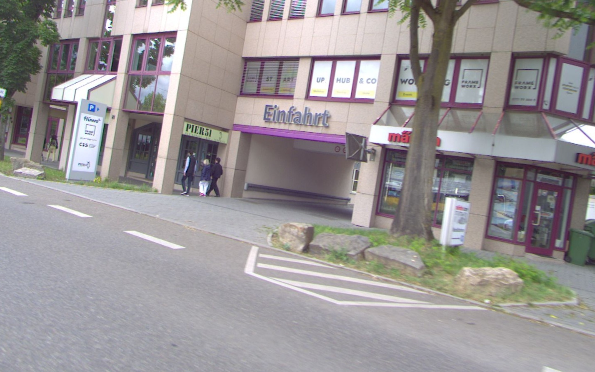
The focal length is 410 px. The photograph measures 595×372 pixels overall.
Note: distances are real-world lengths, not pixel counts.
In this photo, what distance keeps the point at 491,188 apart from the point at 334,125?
606 centimetres

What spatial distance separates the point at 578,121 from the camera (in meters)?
12.0

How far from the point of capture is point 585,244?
12471mm

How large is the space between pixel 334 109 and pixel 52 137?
19.1m

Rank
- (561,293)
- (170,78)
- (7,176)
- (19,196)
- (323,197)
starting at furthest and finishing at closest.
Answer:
(323,197)
(170,78)
(7,176)
(19,196)
(561,293)

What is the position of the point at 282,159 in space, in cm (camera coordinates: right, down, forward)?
(-78, -136, 2142)

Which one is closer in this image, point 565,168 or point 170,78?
point 565,168

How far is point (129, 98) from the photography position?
61.5ft

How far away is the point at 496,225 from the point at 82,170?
14.8 metres

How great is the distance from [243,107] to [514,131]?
11.2 m

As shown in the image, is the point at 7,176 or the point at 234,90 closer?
the point at 7,176

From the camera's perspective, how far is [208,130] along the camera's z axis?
17573mm

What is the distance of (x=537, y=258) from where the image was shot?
1196 centimetres

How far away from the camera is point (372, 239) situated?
835 cm

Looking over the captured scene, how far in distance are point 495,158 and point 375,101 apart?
453 centimetres

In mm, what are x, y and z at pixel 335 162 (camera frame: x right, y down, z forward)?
(2430, -1489, 26017)

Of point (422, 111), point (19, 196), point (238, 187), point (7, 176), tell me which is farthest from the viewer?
point (238, 187)

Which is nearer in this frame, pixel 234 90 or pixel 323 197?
pixel 234 90

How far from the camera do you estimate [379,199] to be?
14811 mm

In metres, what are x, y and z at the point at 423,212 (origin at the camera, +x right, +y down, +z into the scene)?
(2.78, 0.57, 8.95)

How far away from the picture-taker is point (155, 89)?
16931 mm

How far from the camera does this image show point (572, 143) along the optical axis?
34.6 ft

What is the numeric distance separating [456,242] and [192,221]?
6078mm
